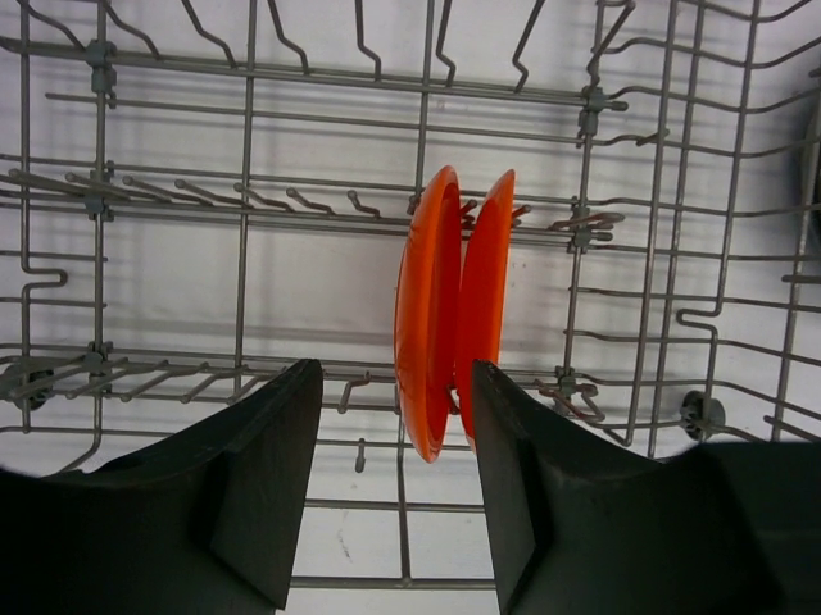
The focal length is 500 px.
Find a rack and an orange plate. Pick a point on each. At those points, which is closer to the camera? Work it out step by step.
Rack: at (571, 224), depth ≈ 32.2 cm
Orange plate: at (431, 259), depth ≈ 19.7 cm
Comparison: 19.7 < 32.2
Closer: orange plate
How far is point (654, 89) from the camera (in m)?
0.340
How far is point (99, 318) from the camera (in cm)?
32.2
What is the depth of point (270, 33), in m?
0.328
